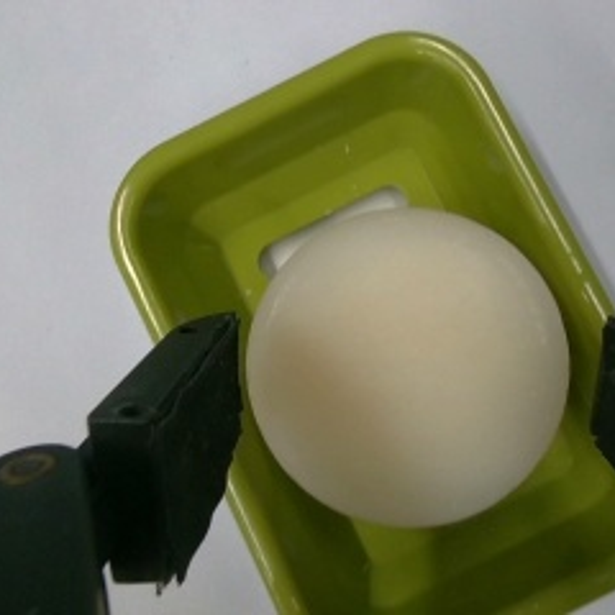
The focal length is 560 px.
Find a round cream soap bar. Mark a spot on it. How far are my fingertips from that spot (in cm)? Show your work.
Where the fingertips would meet: at (406, 350), depth: about 11.2 cm
Round cream soap bar: at (406, 367), depth: about 10.4 cm
Forward = object depth - fingertip depth = 10.4 - 11.2 = -0.8 cm
Right of the fingertips: about -0.1 cm
Down from the fingertips: about 0.3 cm
Straight-line distance = sqrt(forward^2 + right^2 + down^2) = sqrt((-0.8)^2 + (-0.1)^2 + 0.3^2) = 0.9 cm
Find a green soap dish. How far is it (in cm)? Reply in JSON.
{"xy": [155, 208], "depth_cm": 12.5}
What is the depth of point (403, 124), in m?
0.139
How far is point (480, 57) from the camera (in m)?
0.154
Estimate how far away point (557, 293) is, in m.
0.121
